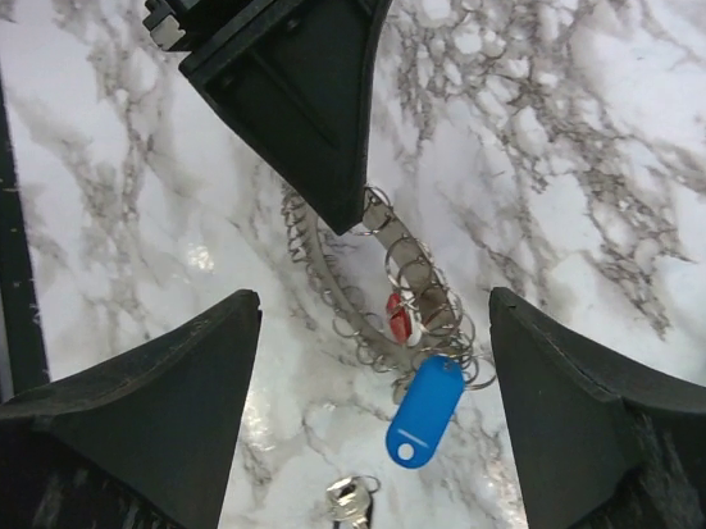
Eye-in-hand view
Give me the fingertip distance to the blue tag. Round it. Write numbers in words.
six centimetres
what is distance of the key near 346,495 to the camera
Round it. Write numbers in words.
twenty-nine centimetres
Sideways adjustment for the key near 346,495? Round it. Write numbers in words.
left two centimetres
